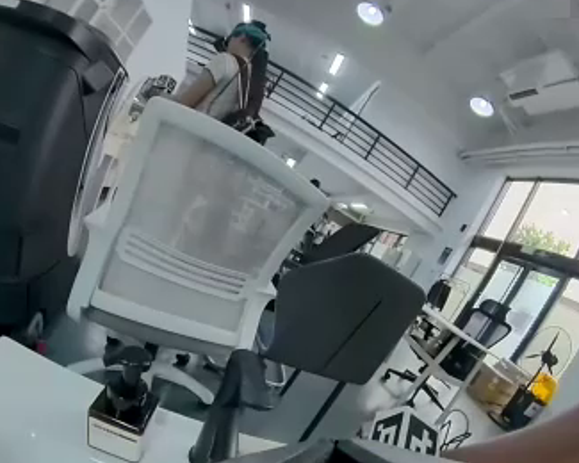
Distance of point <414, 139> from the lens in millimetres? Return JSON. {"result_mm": 5659}
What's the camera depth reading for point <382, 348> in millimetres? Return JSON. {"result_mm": 721}
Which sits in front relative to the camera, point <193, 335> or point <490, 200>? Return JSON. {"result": "point <193, 335>"}
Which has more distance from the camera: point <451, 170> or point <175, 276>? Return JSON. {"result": "point <451, 170>"}
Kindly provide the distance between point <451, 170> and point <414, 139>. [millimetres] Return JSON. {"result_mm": 1162}
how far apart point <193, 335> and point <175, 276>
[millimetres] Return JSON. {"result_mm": 152}
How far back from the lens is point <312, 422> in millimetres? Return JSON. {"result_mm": 851}
